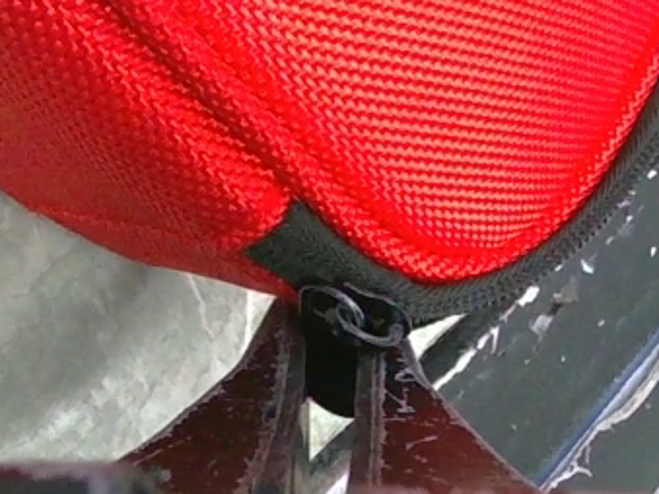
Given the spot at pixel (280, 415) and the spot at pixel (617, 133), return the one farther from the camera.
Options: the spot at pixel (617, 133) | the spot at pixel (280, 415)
the spot at pixel (617, 133)
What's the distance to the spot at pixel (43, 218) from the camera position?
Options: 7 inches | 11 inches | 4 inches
7 inches
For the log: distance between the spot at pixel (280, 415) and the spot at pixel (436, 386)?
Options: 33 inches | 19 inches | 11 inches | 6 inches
6 inches
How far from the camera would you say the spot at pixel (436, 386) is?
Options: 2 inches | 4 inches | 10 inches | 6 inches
10 inches
